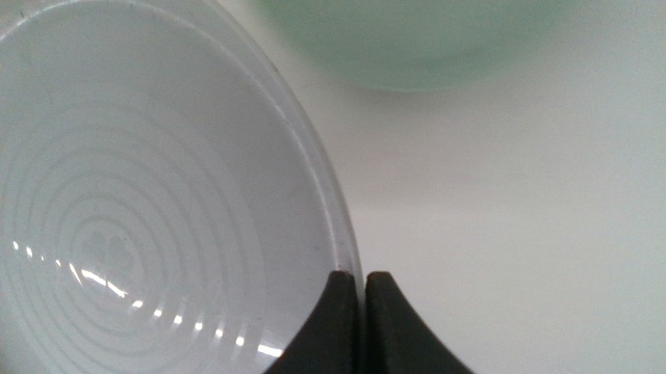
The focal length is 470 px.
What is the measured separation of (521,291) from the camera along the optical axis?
237 millimetres

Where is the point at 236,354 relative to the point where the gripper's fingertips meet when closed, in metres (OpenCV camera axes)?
(-0.033, 0.016, 0.019)

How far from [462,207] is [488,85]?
0.065m

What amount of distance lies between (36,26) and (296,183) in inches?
3.72

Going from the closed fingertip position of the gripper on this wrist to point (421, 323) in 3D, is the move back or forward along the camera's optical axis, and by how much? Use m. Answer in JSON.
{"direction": "back", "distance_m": 0.028}

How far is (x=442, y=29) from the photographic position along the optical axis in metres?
0.251

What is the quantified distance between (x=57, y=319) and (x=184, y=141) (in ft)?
0.249

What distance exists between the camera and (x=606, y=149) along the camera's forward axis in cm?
23.2

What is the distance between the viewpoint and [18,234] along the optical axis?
155mm

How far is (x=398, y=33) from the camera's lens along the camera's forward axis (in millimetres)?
255

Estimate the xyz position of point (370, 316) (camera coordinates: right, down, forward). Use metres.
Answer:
(0.009, 0.027, 0.099)

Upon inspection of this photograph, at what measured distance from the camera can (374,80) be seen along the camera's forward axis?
0.846 feet

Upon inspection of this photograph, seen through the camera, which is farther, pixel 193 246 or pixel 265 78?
pixel 265 78

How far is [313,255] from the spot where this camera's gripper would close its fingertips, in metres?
0.022

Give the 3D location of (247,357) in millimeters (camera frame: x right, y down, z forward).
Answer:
(-23, 49, 137)

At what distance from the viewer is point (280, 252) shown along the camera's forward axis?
13.4 centimetres

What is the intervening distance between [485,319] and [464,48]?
0.141 m

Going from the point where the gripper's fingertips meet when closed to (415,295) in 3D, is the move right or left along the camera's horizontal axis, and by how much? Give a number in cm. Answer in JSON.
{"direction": "right", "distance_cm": 4.0}

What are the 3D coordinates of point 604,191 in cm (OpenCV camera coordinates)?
(13.6, 0.1, 23.1)

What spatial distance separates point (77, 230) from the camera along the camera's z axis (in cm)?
14.9

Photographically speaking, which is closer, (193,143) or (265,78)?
(193,143)

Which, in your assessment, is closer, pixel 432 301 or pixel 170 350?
pixel 170 350

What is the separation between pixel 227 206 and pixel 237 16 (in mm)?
177

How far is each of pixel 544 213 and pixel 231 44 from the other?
19.5cm

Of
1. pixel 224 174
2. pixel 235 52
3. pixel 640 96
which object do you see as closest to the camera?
pixel 224 174

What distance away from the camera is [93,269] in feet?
0.491

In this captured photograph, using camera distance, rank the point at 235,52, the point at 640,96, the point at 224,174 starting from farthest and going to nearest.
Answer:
the point at 235,52 > the point at 640,96 > the point at 224,174
